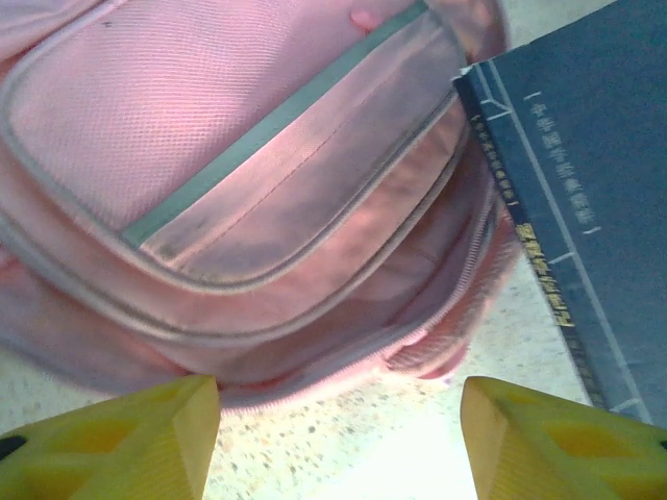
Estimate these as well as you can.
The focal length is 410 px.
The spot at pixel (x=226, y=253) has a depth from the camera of 172 millimetres.
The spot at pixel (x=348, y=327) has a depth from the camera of 198 millimetres.
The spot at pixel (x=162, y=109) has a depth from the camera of 179 millimetres.
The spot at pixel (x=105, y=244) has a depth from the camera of 160 millimetres.
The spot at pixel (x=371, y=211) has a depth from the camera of 210 millimetres.
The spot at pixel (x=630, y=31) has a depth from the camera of 126 millimetres.
